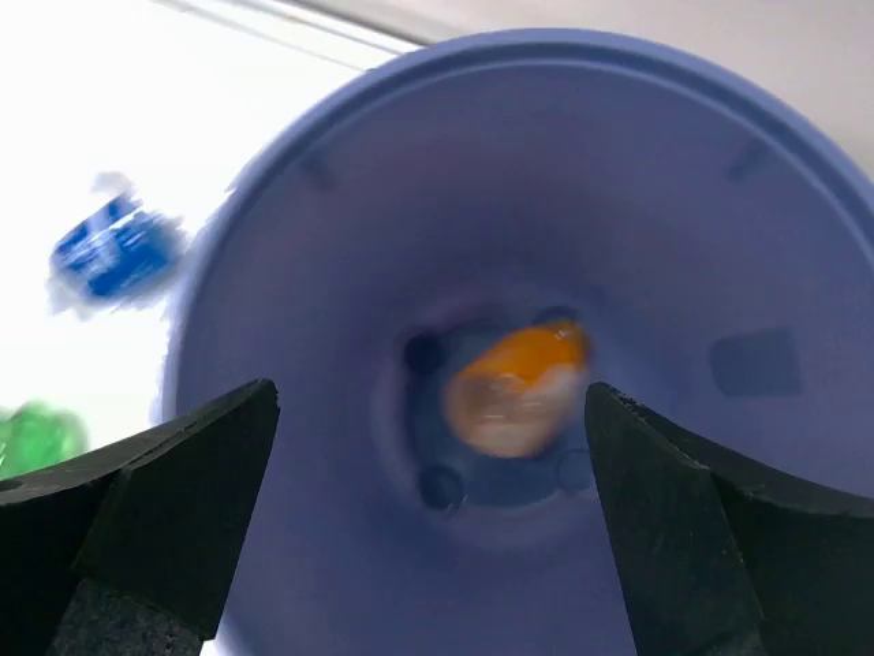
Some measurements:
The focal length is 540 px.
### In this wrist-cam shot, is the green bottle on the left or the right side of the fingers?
Left.

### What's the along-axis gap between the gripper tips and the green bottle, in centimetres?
10.9 cm.

